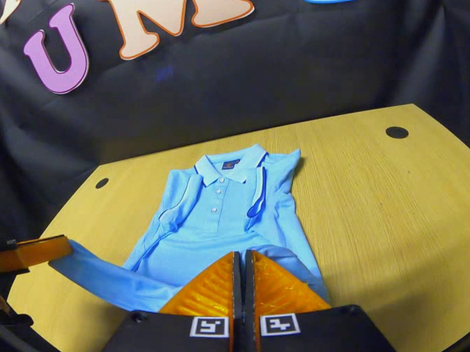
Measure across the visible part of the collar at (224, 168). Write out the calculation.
Actual size ≈ 14.1 cm
Edges: (199, 174), (261, 160)
Size in pixels = √((261 − 199)² + (174 − 160)²) = 64 px
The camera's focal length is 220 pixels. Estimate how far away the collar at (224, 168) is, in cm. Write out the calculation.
Depth = focal length × actual size ÷ size in pixels = 220 × 14.1 ÷ 64 = 48.5 cm
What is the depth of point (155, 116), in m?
0.586
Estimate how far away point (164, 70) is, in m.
0.501
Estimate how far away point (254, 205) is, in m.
0.351
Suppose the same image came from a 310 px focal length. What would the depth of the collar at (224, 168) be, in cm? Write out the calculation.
Depth = focal length × actual size ÷ size in pixels = 310 × 14.1 ÷ 64 = 68.3 cm
